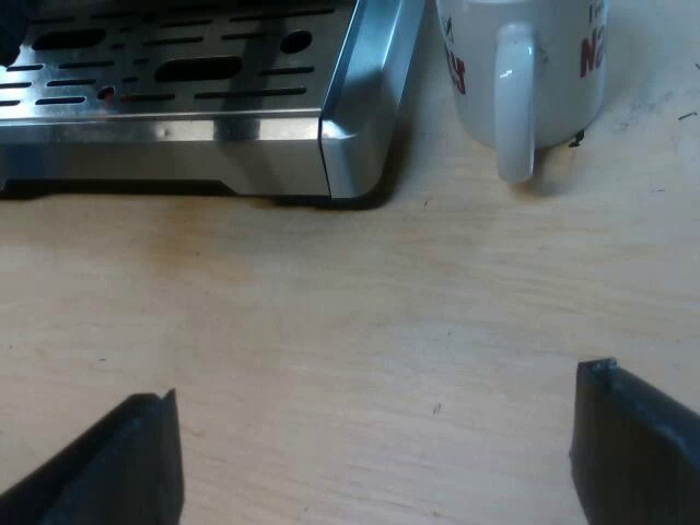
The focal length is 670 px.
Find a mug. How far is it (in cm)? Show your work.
Location: (563, 92)
Edge pixels: (455, 91), (605, 91)
Span in pixels = 605 - 455 = 150 px
Physical span: about 7.8 cm
Distance from the camera = focal length * physical span / span in pixels = 670 * 7.8 / 150 = 34.8 cm
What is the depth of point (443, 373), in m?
0.305
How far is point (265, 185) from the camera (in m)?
0.367
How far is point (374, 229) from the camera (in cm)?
36.0
